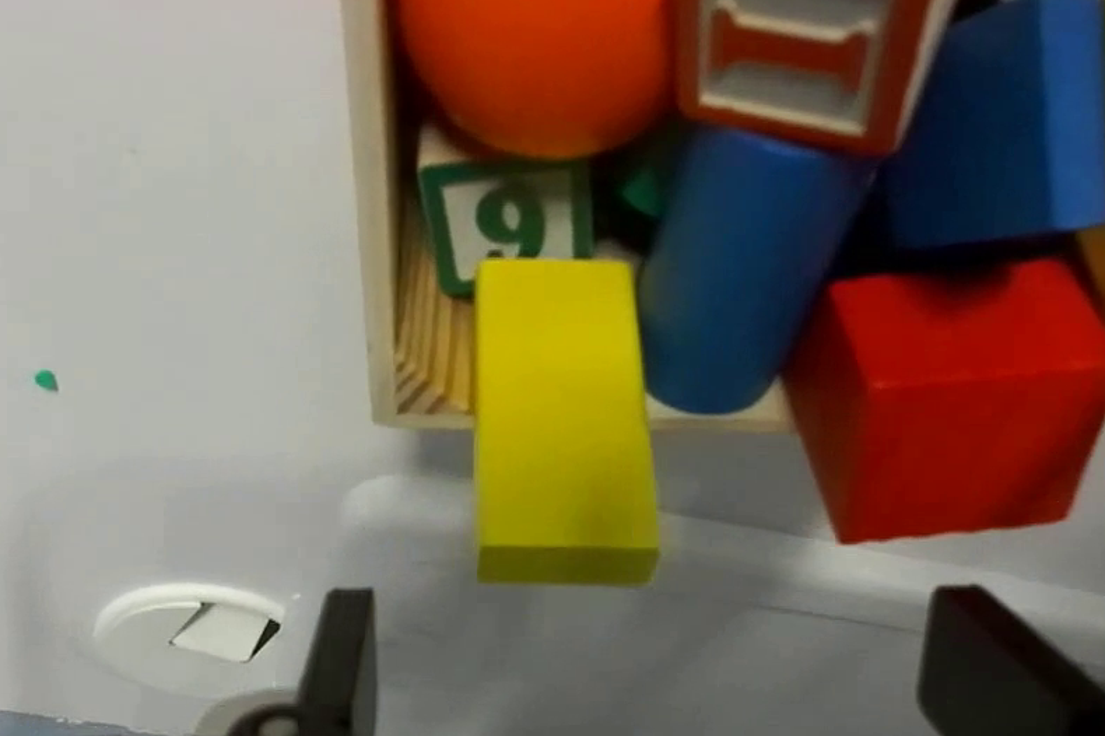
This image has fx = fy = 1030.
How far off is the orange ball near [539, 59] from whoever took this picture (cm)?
About 13.8 cm.
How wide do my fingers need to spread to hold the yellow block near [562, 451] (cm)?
I'd estimate 2.9 cm.
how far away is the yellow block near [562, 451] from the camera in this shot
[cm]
17.0 cm.
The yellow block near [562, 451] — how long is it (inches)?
Probably 2.3 in.
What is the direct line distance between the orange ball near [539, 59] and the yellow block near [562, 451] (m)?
Roughly 0.061 m.
